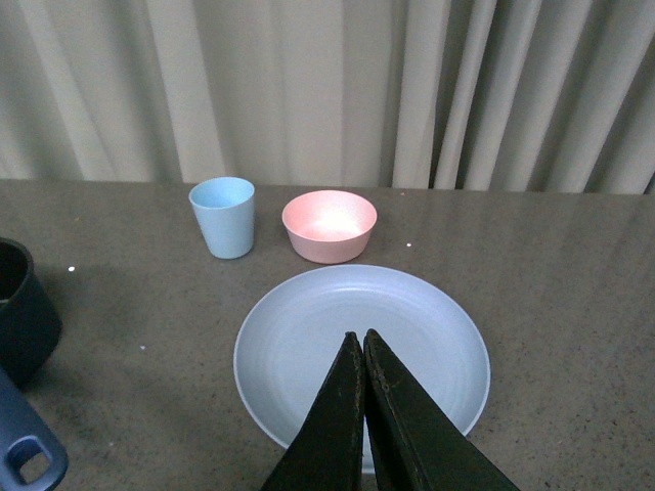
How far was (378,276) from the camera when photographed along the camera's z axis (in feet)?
1.501

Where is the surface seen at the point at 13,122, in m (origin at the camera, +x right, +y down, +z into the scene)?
(-0.516, -0.211, 0.663)

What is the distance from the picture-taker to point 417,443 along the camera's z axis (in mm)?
64

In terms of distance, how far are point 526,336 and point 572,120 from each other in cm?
40.3

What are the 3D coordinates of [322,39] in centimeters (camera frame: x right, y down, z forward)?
(-0.6, -28.0, 53.7)

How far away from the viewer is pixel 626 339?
16.54 inches

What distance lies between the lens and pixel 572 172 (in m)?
0.663

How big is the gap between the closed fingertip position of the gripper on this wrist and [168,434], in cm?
29.9

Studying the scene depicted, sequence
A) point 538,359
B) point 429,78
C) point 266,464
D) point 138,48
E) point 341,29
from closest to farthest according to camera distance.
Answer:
point 266,464
point 538,359
point 341,29
point 429,78
point 138,48

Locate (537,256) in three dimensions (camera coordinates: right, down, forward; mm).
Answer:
(279, 8, 539)

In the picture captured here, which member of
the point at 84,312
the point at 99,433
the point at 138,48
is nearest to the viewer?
the point at 99,433

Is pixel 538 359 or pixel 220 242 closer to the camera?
pixel 538 359

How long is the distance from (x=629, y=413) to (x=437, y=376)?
165mm

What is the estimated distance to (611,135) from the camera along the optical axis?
2.084 ft

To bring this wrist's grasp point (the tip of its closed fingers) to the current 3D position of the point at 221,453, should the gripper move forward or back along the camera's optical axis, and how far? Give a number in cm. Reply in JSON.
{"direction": "forward", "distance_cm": 21.8}

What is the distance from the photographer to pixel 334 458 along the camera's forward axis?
0.061 meters

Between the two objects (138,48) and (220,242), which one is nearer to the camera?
(220,242)

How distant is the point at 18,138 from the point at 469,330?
76.3cm

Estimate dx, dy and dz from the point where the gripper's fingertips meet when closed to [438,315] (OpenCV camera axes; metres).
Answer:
(0.106, 0.044, 0.318)

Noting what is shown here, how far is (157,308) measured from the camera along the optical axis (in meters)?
0.453

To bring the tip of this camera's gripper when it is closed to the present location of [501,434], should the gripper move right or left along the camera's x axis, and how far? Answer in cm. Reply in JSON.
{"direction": "right", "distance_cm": 13.6}

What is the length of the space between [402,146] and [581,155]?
0.936 feet

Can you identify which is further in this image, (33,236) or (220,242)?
(33,236)

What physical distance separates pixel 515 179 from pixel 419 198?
170mm

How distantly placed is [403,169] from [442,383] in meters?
0.394

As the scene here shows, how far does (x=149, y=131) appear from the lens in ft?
2.205

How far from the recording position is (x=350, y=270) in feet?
1.511
